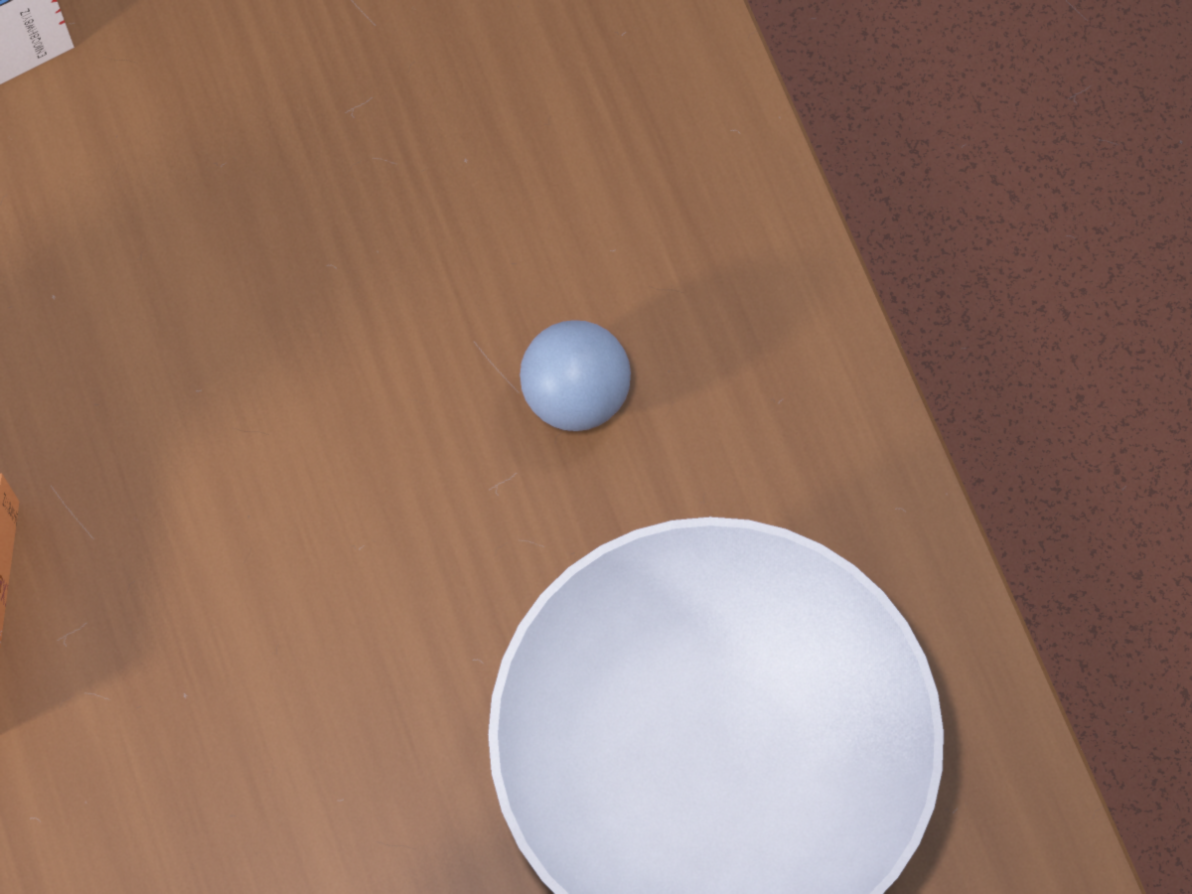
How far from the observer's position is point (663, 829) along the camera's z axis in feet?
2.921

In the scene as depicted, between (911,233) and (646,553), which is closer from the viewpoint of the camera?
(646,553)

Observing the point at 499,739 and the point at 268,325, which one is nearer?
the point at 499,739

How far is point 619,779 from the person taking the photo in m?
0.896

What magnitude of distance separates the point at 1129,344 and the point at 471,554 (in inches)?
41.23

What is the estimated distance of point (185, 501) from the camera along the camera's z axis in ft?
3.062

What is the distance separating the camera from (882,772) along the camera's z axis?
88.3cm

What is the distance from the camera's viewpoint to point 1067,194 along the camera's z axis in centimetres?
191.5

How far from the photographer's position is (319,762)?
0.901 meters

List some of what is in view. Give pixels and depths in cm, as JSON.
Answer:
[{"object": "ball", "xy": [575, 375], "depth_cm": 91.0}]

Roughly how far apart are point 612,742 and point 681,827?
0.126 feet

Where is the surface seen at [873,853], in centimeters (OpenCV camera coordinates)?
(9.3, 13.6, 86.5)

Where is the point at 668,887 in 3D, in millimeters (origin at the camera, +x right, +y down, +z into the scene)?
(24, 150, 878)

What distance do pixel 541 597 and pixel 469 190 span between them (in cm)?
18.1

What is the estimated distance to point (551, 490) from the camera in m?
0.936

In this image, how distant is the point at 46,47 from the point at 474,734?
31.3 centimetres

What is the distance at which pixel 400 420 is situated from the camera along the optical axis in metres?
0.945

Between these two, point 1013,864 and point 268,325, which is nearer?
point 1013,864
